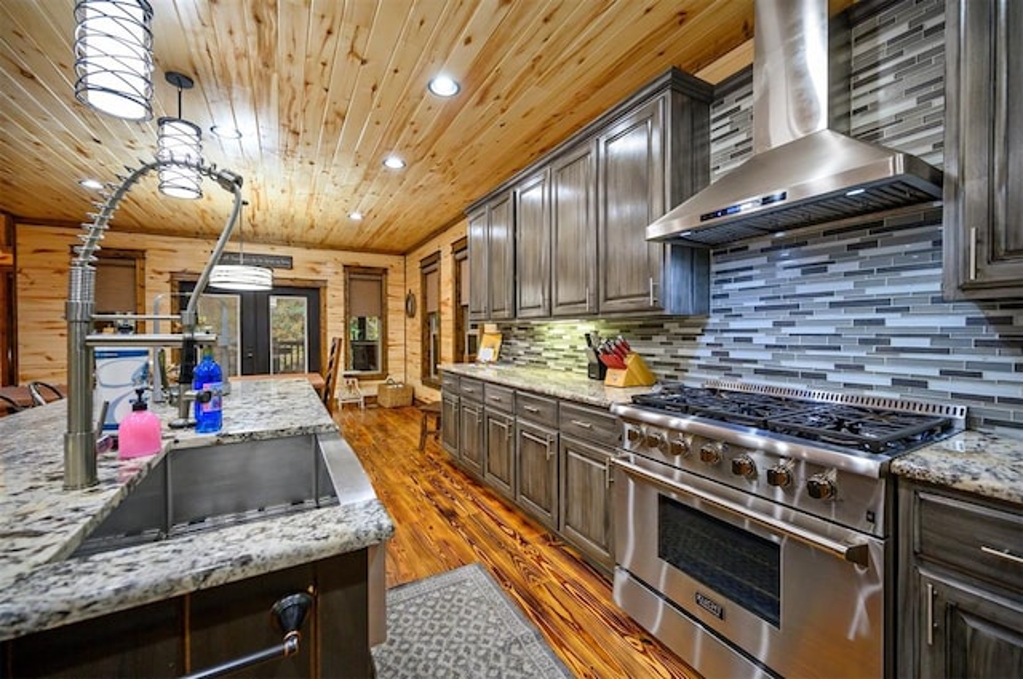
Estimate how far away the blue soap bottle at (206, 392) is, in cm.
142.2
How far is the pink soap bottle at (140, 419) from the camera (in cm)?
112.5
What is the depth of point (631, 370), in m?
2.64
